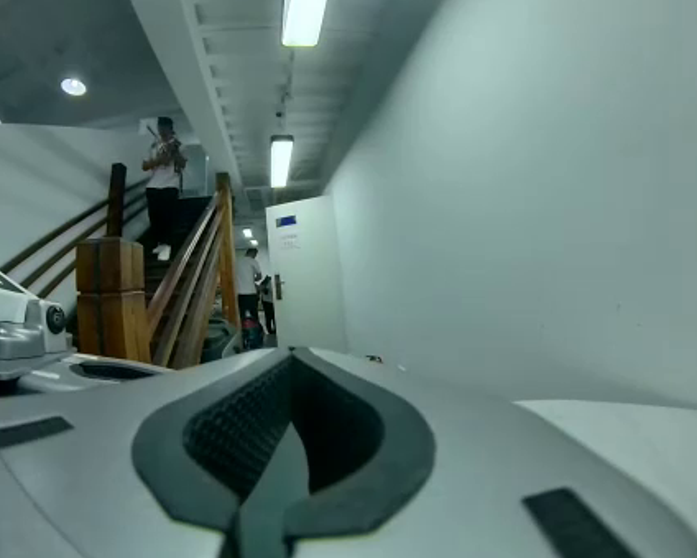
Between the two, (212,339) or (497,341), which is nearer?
(497,341)

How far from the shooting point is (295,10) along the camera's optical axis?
2.138 ft

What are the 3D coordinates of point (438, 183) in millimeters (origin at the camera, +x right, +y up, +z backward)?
(426, 424, -1087)

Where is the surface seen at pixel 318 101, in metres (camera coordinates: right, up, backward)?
(-0.216, 1.528, -1.799)

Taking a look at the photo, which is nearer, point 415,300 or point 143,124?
point 415,300

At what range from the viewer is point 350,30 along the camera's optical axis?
1104 mm

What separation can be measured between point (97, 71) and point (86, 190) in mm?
3098

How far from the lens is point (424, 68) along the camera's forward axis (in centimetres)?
91.9

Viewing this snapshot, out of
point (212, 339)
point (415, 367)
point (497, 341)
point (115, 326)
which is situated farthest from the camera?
point (212, 339)

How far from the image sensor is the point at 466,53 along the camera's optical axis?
694 millimetres

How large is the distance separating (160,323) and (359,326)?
177.0 centimetres

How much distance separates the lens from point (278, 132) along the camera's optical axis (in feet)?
7.119

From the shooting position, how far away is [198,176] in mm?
5467

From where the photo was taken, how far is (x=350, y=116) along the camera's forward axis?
184.6 cm

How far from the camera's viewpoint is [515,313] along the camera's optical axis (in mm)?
823

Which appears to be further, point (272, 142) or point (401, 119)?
point (272, 142)

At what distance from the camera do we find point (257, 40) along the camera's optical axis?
102.3 centimetres

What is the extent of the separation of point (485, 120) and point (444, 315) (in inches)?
33.72

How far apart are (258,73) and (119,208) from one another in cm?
231.5

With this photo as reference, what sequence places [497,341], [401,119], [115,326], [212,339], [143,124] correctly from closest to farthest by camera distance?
[115,326] < [497,341] < [401,119] < [212,339] < [143,124]

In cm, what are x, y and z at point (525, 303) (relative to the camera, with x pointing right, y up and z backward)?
(58.7, -9.9, -77.9)

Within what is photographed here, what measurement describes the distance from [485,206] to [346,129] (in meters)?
1.676

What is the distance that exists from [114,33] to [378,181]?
14.771ft
